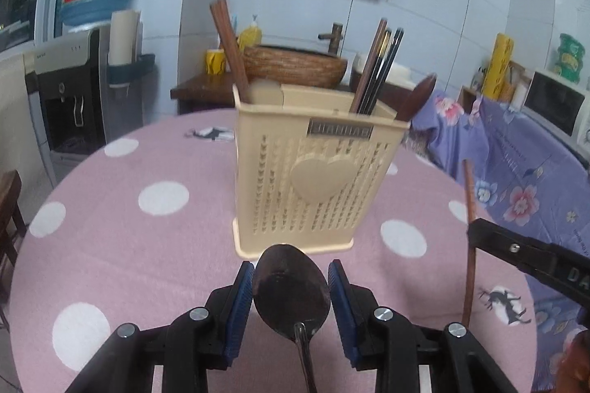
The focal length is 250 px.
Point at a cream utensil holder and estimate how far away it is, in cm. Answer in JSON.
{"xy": [312, 182], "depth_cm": 20.1}
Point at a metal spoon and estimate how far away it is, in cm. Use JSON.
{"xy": [291, 293], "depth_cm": 10.1}
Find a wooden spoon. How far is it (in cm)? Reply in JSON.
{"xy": [414, 98], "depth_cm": 17.4}
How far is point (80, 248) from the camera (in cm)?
20.5
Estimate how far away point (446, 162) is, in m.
0.72
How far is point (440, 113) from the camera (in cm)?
70.2
